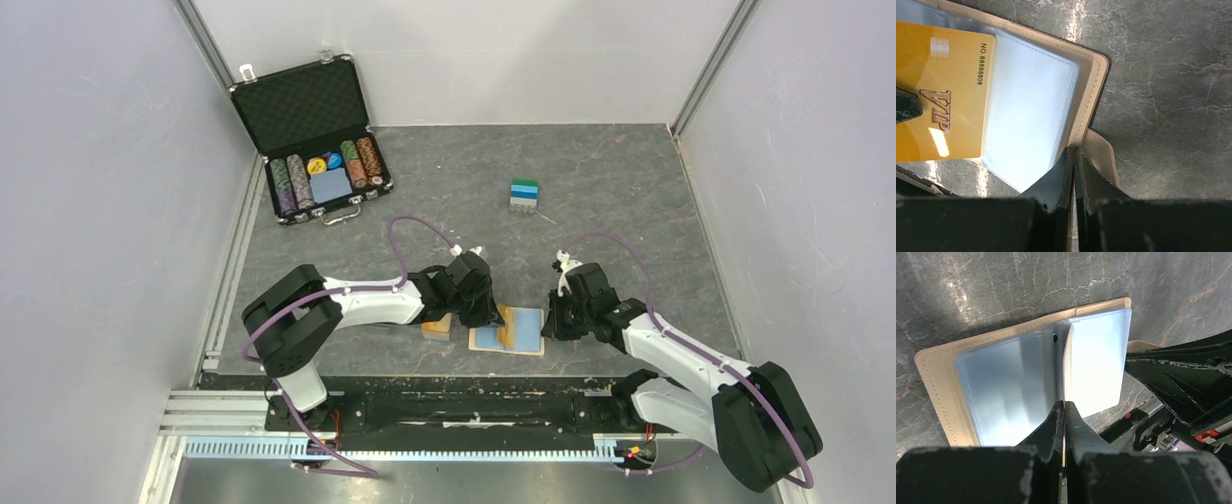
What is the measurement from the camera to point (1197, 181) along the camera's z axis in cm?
13.2

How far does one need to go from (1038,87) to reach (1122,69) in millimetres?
47

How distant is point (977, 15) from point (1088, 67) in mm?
70

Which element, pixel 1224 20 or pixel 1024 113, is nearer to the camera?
pixel 1224 20

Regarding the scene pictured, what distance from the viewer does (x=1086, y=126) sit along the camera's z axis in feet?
0.47

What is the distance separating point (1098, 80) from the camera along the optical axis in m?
0.13

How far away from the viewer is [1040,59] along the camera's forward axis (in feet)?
0.45

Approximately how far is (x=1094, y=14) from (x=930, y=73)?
9.0 cm

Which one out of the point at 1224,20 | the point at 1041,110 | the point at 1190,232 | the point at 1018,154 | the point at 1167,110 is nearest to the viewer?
the point at 1190,232

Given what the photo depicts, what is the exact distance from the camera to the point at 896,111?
0.453 feet

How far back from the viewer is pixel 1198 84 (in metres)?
0.11

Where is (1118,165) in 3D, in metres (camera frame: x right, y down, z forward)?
(0.031, 0.023, 0.147)

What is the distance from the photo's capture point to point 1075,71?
0.13m

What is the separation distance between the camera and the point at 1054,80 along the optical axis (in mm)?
138

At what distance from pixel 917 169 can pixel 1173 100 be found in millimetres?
217

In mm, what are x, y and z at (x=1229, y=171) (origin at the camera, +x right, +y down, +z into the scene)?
(82, 23, 123)

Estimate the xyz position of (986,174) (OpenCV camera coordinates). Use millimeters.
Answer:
(-57, 36, 195)

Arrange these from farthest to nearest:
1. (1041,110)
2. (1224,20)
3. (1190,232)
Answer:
1. (1041,110)
2. (1224,20)
3. (1190,232)

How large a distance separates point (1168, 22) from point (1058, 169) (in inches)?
3.11

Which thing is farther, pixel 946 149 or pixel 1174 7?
pixel 946 149

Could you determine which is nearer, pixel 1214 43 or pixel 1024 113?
pixel 1214 43

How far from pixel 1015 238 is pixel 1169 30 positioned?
0.11 metres

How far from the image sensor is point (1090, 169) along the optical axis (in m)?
0.10
